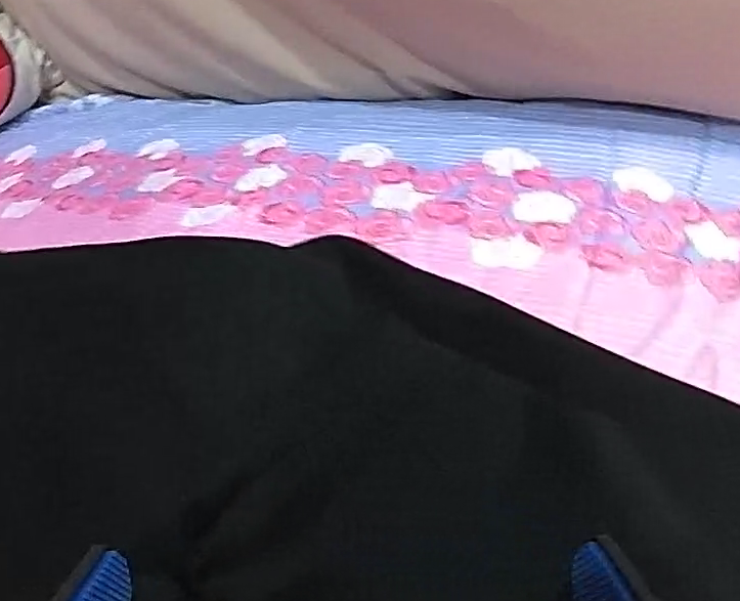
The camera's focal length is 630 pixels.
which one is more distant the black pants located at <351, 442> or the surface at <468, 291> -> The surface at <468, 291> is the farther one.
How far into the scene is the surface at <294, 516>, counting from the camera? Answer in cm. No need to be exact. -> It's roughly 20 centimetres from the lens.
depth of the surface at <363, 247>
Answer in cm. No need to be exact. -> Approximately 30 centimetres.
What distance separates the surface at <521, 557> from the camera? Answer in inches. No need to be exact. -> Depth: 7 inches.
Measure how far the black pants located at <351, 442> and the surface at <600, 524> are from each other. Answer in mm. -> The distance is about 94 millimetres.
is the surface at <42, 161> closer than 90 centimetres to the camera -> yes
